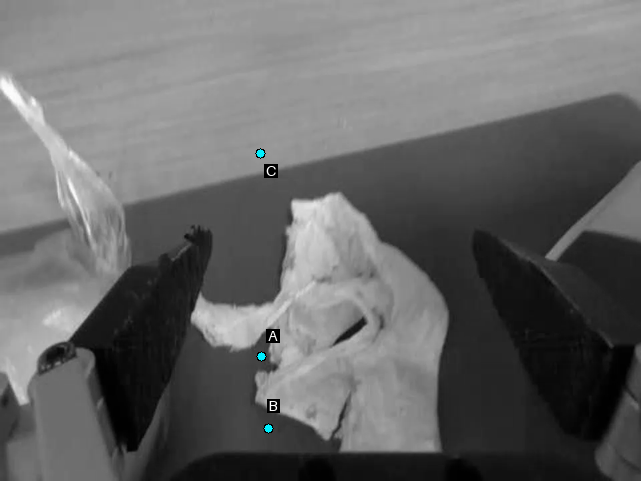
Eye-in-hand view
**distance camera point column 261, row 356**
17.0 centimeters.

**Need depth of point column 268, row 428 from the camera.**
15.4 centimeters.

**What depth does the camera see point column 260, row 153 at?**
24.3 centimeters.

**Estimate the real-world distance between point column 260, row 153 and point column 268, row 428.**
14.7 centimeters.

